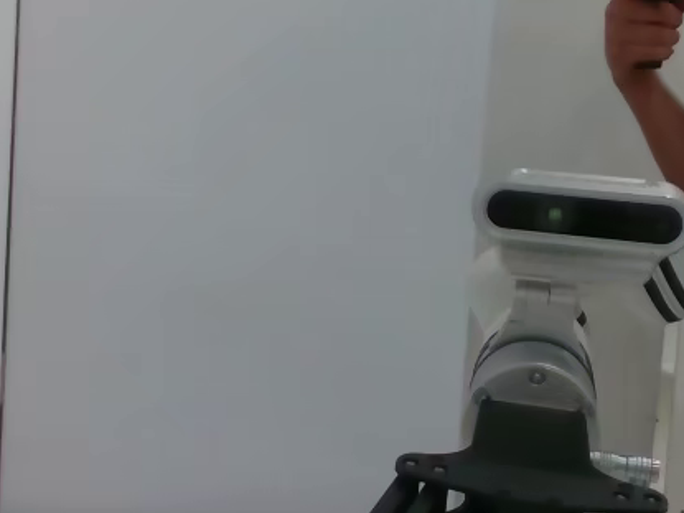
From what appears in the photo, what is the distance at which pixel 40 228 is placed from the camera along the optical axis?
935mm

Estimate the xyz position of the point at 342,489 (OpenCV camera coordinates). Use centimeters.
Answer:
(0.0, 21.5, 91.8)

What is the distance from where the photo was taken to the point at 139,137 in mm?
921

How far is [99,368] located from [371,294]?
26.1 centimetres

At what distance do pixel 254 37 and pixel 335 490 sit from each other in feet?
1.36

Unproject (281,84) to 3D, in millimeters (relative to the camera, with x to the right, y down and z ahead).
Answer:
(-53, -151, 900)

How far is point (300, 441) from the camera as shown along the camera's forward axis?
36.13 inches

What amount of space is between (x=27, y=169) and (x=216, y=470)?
32.3cm

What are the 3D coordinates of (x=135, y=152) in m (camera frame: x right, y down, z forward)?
(-0.184, -0.093, 0.922)

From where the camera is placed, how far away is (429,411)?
90.5 cm

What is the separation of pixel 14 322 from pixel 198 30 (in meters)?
0.32

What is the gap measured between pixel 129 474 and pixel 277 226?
0.27 m

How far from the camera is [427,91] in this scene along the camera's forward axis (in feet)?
2.90

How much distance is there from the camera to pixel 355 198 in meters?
0.90

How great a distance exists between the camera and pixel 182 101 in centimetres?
91.4

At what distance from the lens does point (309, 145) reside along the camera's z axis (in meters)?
0.90

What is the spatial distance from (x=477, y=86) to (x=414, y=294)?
0.623 feet

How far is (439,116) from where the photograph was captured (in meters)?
0.89
